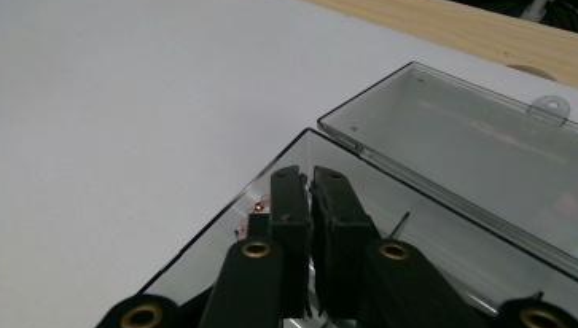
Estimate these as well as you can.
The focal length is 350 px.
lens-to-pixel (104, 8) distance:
35.6 cm
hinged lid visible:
true
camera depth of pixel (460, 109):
23.7 cm
